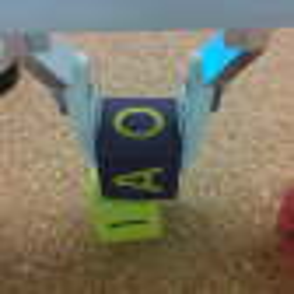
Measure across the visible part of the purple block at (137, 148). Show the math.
Actual size ≈ 3.9 cm
Opposite edges: (96, 148), (180, 148)
Apparent size = 180 - 96 = 84 px
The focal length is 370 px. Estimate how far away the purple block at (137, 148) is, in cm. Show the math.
Distance from the camera = focal length × actual size / apparent size = 370 × 3.9 / 84 = 17.2 cm
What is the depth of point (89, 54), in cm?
32.8
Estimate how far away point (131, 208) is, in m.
0.18
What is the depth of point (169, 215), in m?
0.21
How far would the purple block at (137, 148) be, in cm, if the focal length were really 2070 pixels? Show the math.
Distance from the camera = focal length × actual size / apparent size = 2070 × 3.9 / 84 = 96.1 cm
